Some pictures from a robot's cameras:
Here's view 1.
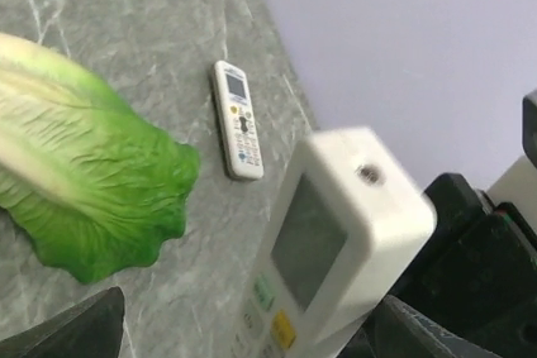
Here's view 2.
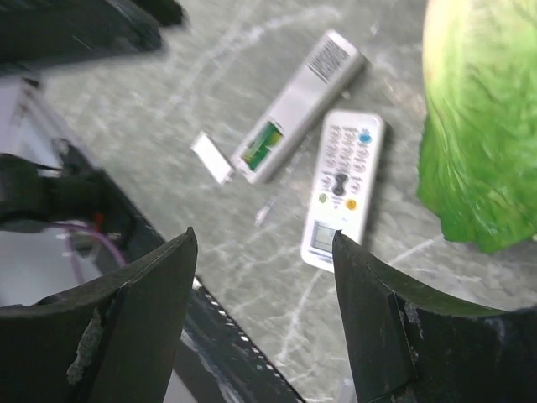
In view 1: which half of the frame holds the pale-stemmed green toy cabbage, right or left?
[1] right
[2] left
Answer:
2
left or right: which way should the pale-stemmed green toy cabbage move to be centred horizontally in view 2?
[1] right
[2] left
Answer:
2
